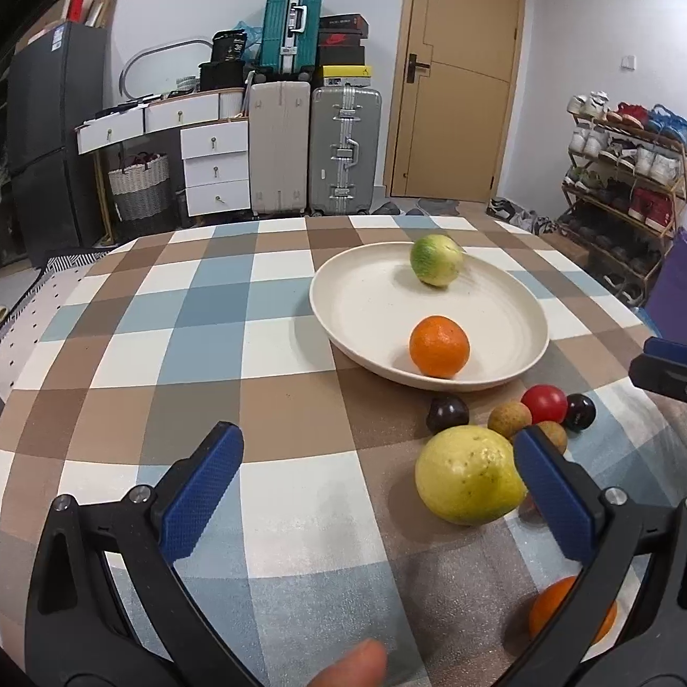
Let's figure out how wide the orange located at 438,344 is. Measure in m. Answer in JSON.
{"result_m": 0.040}
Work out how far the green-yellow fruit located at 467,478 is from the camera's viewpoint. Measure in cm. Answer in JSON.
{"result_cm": 11.9}
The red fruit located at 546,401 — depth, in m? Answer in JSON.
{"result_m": 0.178}
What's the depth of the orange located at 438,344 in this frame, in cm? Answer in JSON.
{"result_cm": 19.9}
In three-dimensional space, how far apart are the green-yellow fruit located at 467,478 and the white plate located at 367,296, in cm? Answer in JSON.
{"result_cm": 19.6}
